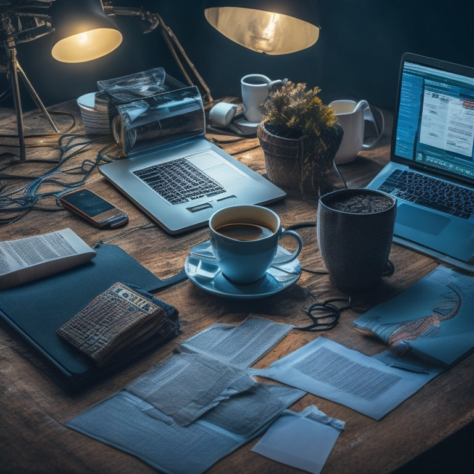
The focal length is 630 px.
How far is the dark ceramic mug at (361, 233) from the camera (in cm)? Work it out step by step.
Endpoints: (352, 188), (352, 293)
True span ≈ 19.1 cm
Span in the image = 293 − 188 = 105 px
Depth = focal length × true span / span in the image = 630 × 19.1 / 105 = 114.6 cm
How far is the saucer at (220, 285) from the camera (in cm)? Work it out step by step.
Endpoints: (185, 260), (296, 282)
True span ≈ 21.6 cm
Span in the image = √((296 − 185)² + (282 − 260)²) = 113 px
Depth = focal length × true span / span in the image = 630 × 21.6 / 113 = 120.4 cm
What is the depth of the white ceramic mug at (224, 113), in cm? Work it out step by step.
Endpoints: (208, 113), (236, 113)
True span ≈ 8.3 cm
Span in the image = 236 − 208 = 28 px
Depth = focal length × true span / span in the image = 630 × 8.3 / 28 = 186.8 cm
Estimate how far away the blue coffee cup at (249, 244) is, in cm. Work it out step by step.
Endpoints: (210, 243), (302, 243)
True span ≈ 17.1 cm
Span in the image = 302 − 210 = 92 px
Depth = focal length × true span / span in the image = 630 × 17.1 / 92 = 117.1 cm
